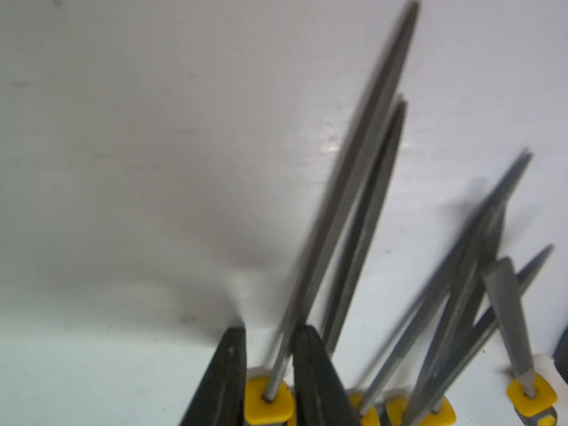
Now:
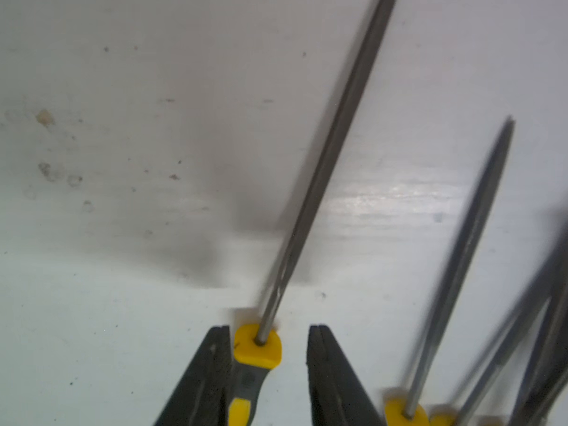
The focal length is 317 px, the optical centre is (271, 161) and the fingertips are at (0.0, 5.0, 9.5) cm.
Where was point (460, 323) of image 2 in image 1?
[356, 323]
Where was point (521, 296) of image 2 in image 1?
[423, 288]
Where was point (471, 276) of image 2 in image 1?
[363, 281]
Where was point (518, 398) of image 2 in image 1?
[421, 374]
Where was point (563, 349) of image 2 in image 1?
[461, 338]
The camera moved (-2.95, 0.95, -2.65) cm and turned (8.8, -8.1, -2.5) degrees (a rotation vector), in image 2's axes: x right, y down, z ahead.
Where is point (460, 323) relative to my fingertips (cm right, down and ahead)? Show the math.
Match in image 1: (356, 323)
Lens distortion: small
With the camera's turn undone = (356, 323) rotated by (-8.8, 8.1, 2.5) degrees = (408, 407)
Shift in y = 407 - 323 = 84 px
Pixels from centre = 407 - 161 = 246 px
Depth = (focal length * move down - pixels from centre * move ahead) / shift = (317 * 0.95 - 246 * (-2.65)) / 84 = (301.15 - (-651.9)) / 84 = 953.05 / 84 = 11.3 cm
Right of the camera ≈ 6.7 cm
Down from the camera ≈ 5.4 cm
Offset = (right, down, depth) - fingertips = (6.7, 5.4, 11.3) - (0.0, 5.0, 9.5) = (6.7, 0.4, 1.8) cm
Between the fingers? no
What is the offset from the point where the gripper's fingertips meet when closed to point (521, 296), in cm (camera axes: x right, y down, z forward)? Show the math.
Match in image 1: (423, 288)
Lens distortion: small
With the camera's turn undone = (423, 288) rotated by (-8.8, 8.1, 2.5) degrees = (491, 372)
Shift in y = 372 - 296 = 76 px
Pixels from centre = 372 - 161 = 211 px
Depth = (focal length * move down - pixels from centre * move ahead) / shift = (317 * 0.95 - 211 * (-2.65)) / 76 = (301.15 - (-559.15)) / 76 = 860.3 / 76 = 11.3 cm
Right of the camera ≈ 8.9 cm
Down from the camera ≈ 4.5 cm
Offset = (right, down, depth) - fingertips = (8.9, 4.5, 11.3) - (0.0, 5.0, 9.5) = (8.9, -0.5, 1.8) cm
Between the fingers? no
